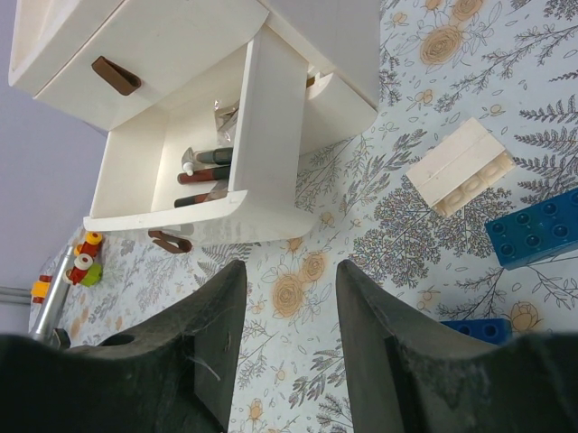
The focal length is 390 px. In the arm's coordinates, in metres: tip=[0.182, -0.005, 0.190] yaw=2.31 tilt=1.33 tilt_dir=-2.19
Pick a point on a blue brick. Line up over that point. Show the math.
Blue brick: at (558, 225)
Where the gripper would land: (464, 316)
Error right in the picture ≈ 0.072 m
Error up in the picture ≈ 0.045 m
Picture right, in the arm's axes = (cos(yaw), sin(yaw)) = (cos(2.31), sin(2.31)) = (-0.674, 0.739)
Picture up, in the arm's axes = (-sin(yaw), cos(yaw)) = (-0.739, -0.674)
Move = error right × picture right + error up × picture up = 0.072 × (-0.674, 0.739) + 0.045 × (-0.739, -0.674) = (-0.082, 0.023) m
Goal = tip + move = (0.182, -0.005) + (-0.082, 0.023) = (0.100, 0.018) m
Length of the move = √((-0.082)² + 0.023²) = 0.085 m
Lined up before the move (within 0.02 m)? 0.085 ≥ 0.02, so no
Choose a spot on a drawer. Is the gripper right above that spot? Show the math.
Drawer: at (258, 77)
Where the gripper would land: (464, 316)
Error right in the picture ≈ -0.074 m
Error up in the picture ≈ 0.167 m
Picture right, in the arm's axes = (cos(yaw), sin(yaw)) = (cos(2.31), sin(2.31)) = (-0.674, 0.739)
Picture up, in the arm's axes = (-sin(yaw), cos(yaw)) = (-0.739, -0.674)
Move = error right × picture right + error up × picture up = -0.074 × (-0.674, 0.739) + 0.167 × (-0.739, -0.674) = (-0.074, -0.167) m
Goal = tip + move = (0.182, -0.005) + (-0.074, -0.167) = (0.108, -0.172) m
Length of the move = √((-0.074)² + (-0.167)²) = 0.183 m
Lined up (within 0.02 m)? 0.183 ≥ 0.02, so no
